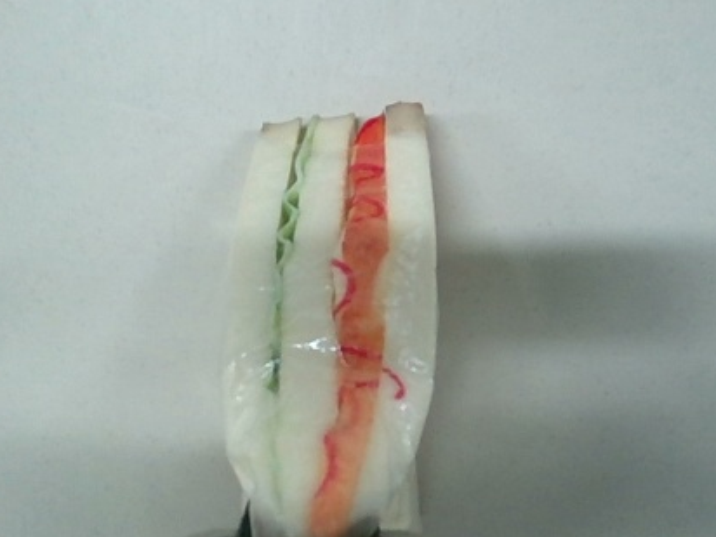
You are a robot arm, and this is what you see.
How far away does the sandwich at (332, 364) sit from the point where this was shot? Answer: 14.0 cm
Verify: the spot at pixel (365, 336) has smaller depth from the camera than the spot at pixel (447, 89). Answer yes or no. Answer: Yes
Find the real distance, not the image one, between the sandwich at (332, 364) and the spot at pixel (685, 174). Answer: 12.8 cm
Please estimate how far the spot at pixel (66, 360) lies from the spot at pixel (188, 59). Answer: 10.7 cm
